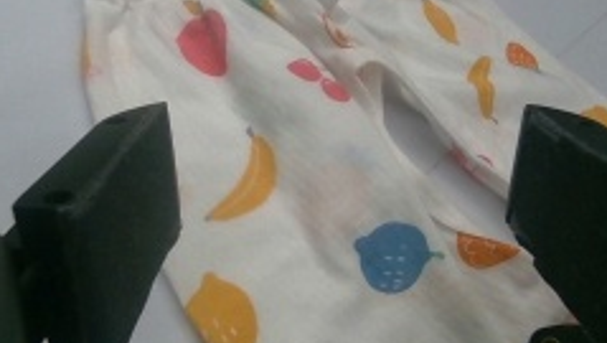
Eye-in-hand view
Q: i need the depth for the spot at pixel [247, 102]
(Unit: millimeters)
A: 241 millimeters
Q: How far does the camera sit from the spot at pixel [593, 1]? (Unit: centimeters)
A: 42.2 centimeters
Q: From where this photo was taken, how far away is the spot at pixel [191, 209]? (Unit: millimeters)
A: 202 millimeters
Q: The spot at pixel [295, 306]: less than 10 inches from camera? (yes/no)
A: yes
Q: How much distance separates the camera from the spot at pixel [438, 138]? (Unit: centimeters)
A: 27.2 centimeters
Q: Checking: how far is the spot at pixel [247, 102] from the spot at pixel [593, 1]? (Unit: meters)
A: 0.320 meters
